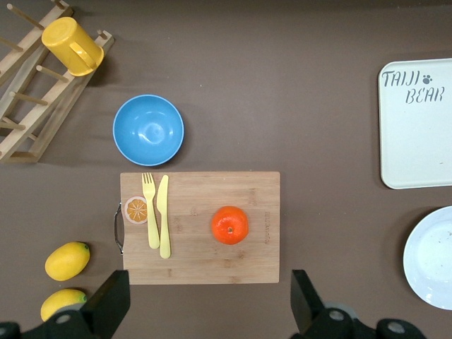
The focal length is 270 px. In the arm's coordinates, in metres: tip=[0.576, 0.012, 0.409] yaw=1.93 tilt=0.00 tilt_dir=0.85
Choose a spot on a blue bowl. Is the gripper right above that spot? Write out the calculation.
Blue bowl: at (148, 123)
Where the gripper would land: (223, 184)
Gap right in the image ~ -0.148 m
Gap up in the image ~ 0.128 m
Image right, in the arm's axes = (cos(yaw), sin(yaw)) = (cos(1.93), sin(1.93)) = (-0.352, 0.936)
Image up, in the arm's axes = (-sin(yaw), cos(yaw)) = (-0.936, -0.352)
Move = gap right * image right + gap up * image up = -0.148 * (-0.352, 0.936) + 0.128 * (-0.936, -0.352) = (-0.068, -0.184) m
New position = tip + move = (0.576, 0.012) + (-0.068, -0.184) = (0.508, -0.172) m
Length of the move = sqrt((-0.068)**2 + (-0.184)**2) = 0.196 m
Lined up (within 0.02 m)? 0.196 >= 0.02, so no
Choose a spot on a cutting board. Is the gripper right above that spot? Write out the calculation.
Cutting board: at (200, 259)
Where the gripper would land: (223, 184)
Gap right in the image ~ -0.052 m
Gap up in the image ~ -0.156 m
Image right, in the arm's axes = (cos(yaw), sin(yaw)) = (cos(1.93), sin(1.93)) = (-0.352, 0.936)
Image up, in the arm's axes = (-sin(yaw), cos(yaw)) = (-0.936, -0.352)
Move = gap right * image right + gap up * image up = -0.052 * (-0.352, 0.936) + (-0.156) * (-0.936, -0.352) = (0.164, 0.006) m
New position = tip + move = (0.576, 0.012) + (0.164, 0.006) = (0.740, 0.018) m
Length of the move = sqrt(0.164**2 + 0.006**2) = 0.164 m
Lined up (within 0.02 m)? 0.164 >= 0.02, so no
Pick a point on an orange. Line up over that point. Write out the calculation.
Orange: at (229, 220)
Where the gripper would land: (223, 184)
Gap right in the image ~ 0.012 m
Gap up in the image ~ -0.060 m
Image right, in the arm's axes = (cos(yaw), sin(yaw)) = (cos(1.93), sin(1.93)) = (-0.352, 0.936)
Image up, in the arm's axes = (-sin(yaw), cos(yaw)) = (-0.936, -0.352)
Move = gap right * image right + gap up * image up = 0.012 * (-0.352, 0.936) + (-0.060) * (-0.936, -0.352) = (0.052, 0.032) m
New position = tip + move = (0.576, 0.012) + (0.052, 0.032) = (0.628, 0.044) m
Length of the move = sqrt(0.052**2 + 0.032**2) = 0.061 m
Already lined up (within 0.02 m)? 0.061 >= 0.02, so no
